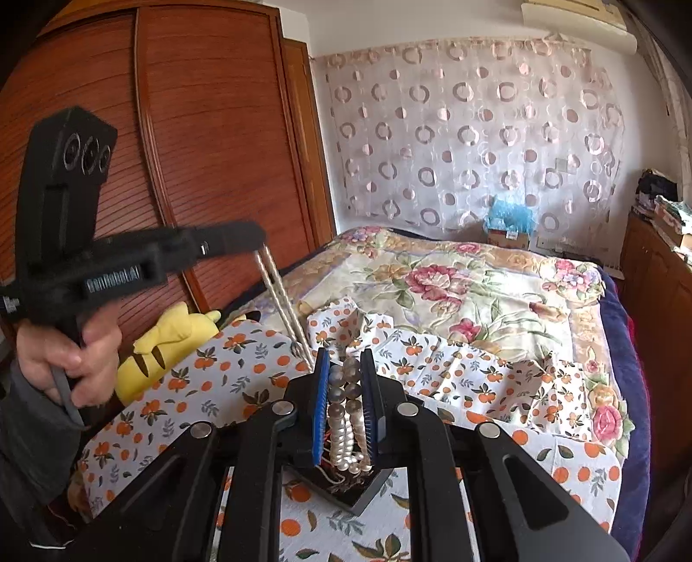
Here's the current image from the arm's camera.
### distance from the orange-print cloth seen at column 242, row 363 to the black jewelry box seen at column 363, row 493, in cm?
29.7 cm.

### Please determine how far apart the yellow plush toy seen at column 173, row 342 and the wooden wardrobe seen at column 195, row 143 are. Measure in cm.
70.0 cm.

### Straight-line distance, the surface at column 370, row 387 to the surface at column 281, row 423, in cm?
3.5 cm.

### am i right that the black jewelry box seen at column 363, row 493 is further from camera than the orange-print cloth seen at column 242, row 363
No.

